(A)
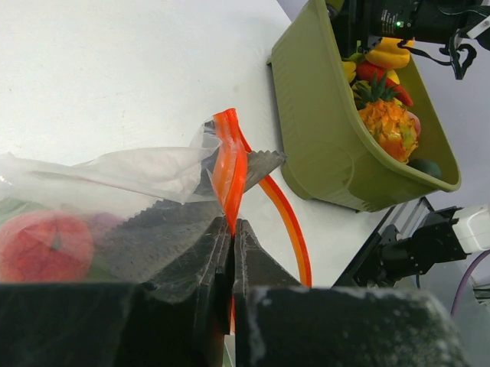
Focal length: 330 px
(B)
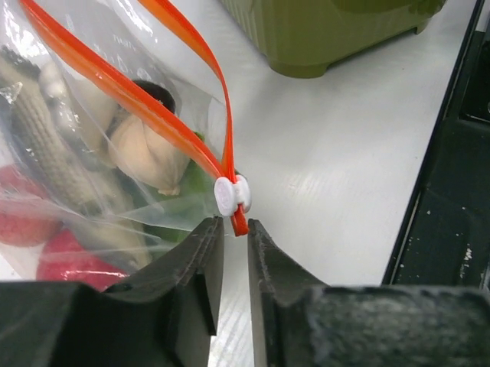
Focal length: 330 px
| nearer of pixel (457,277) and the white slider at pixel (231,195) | The white slider at pixel (231,195) |
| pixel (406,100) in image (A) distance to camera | 60.2 centimetres |
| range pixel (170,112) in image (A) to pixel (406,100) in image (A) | 42.4 centimetres |
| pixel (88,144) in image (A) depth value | 37.3 centimetres |
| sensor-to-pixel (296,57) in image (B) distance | 35.6 centimetres |
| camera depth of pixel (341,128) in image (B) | 35.2 centimetres |
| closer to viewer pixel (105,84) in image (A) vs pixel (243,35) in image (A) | Pixel (105,84) in image (A) |
